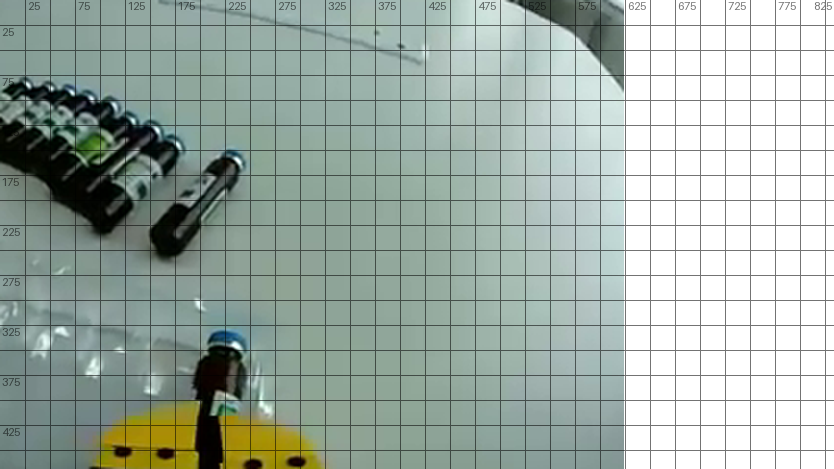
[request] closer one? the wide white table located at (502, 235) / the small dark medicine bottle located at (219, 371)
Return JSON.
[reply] {"result": "small dark medicine bottle"}
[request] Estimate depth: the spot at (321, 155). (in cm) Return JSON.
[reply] {"result_cm": 26.3}
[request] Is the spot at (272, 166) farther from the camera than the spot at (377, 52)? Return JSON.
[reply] {"result": false}
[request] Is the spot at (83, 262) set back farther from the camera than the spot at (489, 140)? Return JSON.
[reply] {"result": false}
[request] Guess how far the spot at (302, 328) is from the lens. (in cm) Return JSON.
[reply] {"result_cm": 18.1}
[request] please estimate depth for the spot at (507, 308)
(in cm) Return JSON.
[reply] {"result_cm": 21.4}
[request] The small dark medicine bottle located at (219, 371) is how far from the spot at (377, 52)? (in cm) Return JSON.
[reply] {"result_cm": 36.5}
